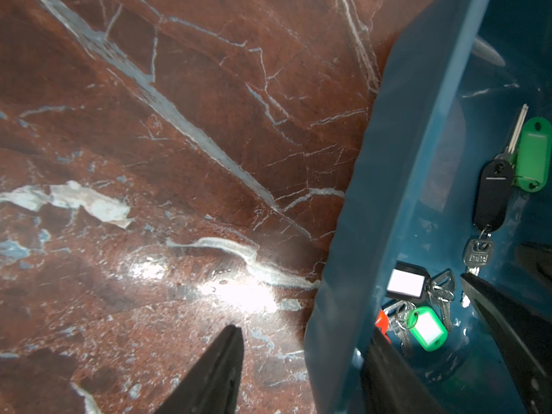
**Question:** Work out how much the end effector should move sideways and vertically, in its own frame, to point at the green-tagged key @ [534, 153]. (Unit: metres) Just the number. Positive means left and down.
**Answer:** [-0.162, -0.046]

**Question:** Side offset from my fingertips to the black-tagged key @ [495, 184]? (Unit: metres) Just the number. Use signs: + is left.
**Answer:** -0.134

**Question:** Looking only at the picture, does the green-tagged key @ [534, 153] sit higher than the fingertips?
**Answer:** yes

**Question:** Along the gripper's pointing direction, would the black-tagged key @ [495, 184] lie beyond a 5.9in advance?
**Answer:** no

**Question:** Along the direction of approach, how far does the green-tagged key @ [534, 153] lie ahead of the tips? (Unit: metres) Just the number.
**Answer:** 0.096

